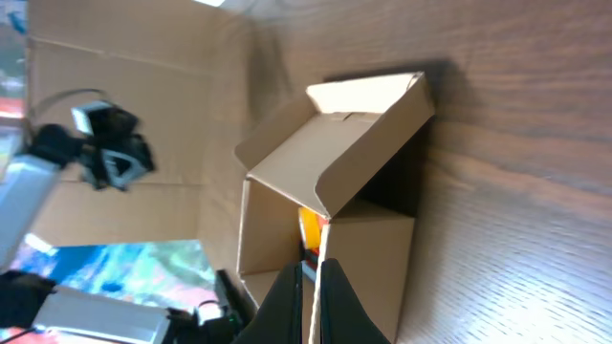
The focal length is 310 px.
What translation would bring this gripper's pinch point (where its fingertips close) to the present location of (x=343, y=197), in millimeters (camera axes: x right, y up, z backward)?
(32, 14, -148)

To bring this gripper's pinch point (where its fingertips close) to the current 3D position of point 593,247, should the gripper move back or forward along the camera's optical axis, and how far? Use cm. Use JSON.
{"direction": "forward", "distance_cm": 8.3}

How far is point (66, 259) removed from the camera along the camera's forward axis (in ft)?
3.250

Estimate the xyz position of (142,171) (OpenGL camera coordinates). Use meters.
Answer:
(-0.240, -0.001, -0.462)

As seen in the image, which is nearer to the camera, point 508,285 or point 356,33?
point 508,285

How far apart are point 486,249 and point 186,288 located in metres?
1.213

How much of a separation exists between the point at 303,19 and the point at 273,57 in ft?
0.399

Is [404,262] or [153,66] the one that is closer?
[404,262]

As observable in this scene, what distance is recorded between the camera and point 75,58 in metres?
0.874

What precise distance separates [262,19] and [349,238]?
0.558m

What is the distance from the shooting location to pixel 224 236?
840 millimetres

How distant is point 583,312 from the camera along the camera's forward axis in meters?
0.181

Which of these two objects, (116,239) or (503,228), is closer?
(503,228)

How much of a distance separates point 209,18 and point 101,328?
2.960 ft

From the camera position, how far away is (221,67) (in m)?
0.930

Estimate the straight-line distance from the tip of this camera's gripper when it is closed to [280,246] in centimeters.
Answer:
34.6

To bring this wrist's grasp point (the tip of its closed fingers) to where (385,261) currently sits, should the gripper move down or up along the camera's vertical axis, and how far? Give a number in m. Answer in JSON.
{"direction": "down", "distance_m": 0.047}

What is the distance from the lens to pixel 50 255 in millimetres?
967

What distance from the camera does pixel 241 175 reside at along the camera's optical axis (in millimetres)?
730

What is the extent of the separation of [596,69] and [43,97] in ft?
3.729

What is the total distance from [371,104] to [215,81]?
0.783 meters

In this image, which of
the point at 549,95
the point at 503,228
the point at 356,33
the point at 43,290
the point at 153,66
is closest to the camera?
the point at 549,95

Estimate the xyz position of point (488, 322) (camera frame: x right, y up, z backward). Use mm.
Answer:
(137, -112, -227)

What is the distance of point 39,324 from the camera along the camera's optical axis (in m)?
0.468

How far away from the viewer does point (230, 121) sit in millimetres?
827

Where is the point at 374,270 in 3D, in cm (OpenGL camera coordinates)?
(6.3, -8.9, -27.4)

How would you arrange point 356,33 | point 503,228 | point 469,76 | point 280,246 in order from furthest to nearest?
point 280,246 > point 356,33 > point 469,76 > point 503,228
